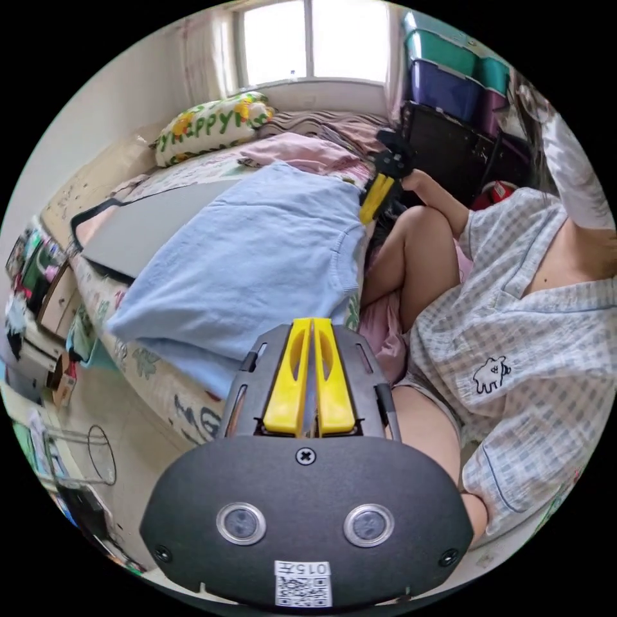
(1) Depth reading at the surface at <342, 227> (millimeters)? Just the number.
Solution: 349
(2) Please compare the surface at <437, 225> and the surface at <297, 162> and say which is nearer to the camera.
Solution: surface at <437, 225>
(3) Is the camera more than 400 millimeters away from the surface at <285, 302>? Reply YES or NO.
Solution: NO.
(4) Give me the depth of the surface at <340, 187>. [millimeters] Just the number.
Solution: 414
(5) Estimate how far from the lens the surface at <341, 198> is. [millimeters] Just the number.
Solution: 396
